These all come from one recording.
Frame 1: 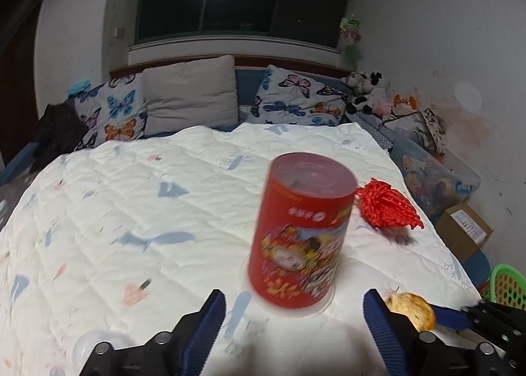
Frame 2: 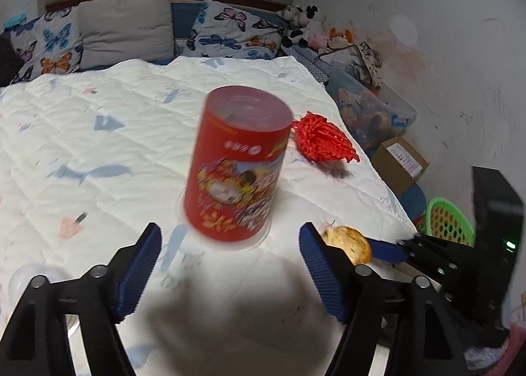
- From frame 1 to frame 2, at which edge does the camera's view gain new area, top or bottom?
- bottom
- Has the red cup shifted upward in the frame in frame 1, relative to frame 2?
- no
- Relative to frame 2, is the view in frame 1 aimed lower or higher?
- higher
